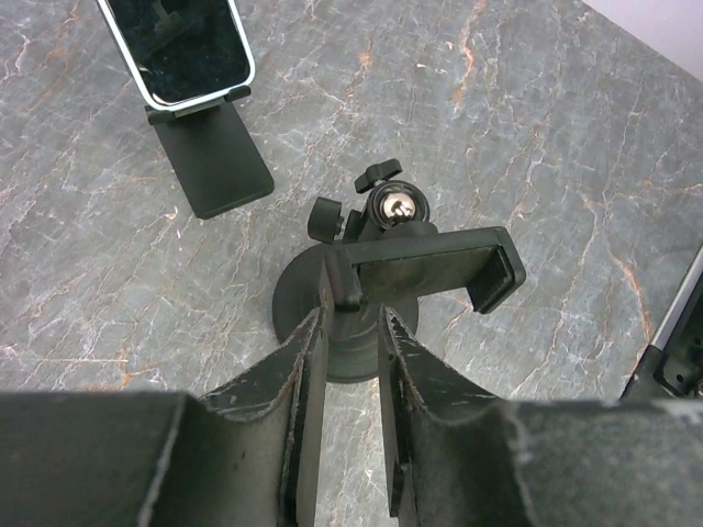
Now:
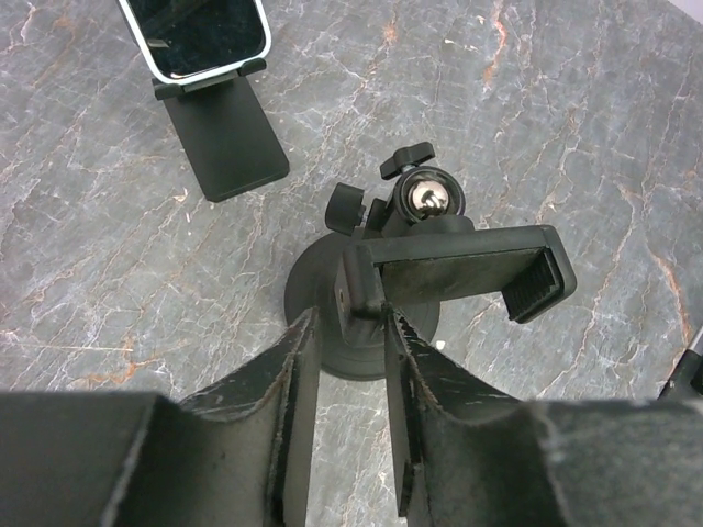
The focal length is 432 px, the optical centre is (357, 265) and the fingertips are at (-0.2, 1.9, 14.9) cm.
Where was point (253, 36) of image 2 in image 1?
[238, 66]
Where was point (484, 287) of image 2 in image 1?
[450, 283]
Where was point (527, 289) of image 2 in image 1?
[486, 282]
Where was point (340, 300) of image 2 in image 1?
[324, 299]
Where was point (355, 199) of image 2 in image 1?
[334, 211]
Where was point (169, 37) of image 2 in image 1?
[161, 68]
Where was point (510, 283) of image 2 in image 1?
[472, 279]
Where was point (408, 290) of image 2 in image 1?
[383, 288]
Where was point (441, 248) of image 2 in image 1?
[409, 249]
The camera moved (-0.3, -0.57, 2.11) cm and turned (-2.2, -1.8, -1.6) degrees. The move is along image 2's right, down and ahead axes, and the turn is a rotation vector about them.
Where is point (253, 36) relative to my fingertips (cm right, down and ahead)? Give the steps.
In image 1: (238, 66)
Lens distortion: small
With the camera's turn undone = (238, 66) rotated by (2.2, 1.8, 1.6) degrees = (256, 44)
Shift in y = 44 - 36 = 8 px, too small to triangulate
Estimated depth ≈ 26.3 cm
Right of the camera ≈ -6.4 cm
Down from the camera ≈ -14.1 cm
Offset = (right, down, depth) - fingertips = (-6.4, -14.1, 26.3) - (-0.2, 1.9, 14.9) = (-6.2, -16.0, 11.4) cm
Would the fingertips close on that exact spot? no
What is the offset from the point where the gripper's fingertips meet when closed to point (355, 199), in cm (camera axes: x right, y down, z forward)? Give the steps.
In image 1: (334, 211)
Lens distortion: small
With the camera's turn undone = (334, 211) rotated by (2.2, 1.8, 1.6) degrees = (349, 194)
Shift in x = 349 - 355 = -6 px, too small to triangulate
Estimated depth ≈ 17.7 cm
Right of the camera = (x - centre x) · depth / focal length = (355 - 357) · 17.7 / 432 = -0.1 cm
Down from the camera = (y - centre y) · depth / focal length = (199 - 265) · 17.7 / 432 = -2.7 cm
Offset = (right, down, depth) - fingertips = (-0.1, -2.7, 17.7) - (-0.2, 1.9, 14.9) = (0.1, -4.6, 2.8) cm
Would the fingertips close on that exact spot? no
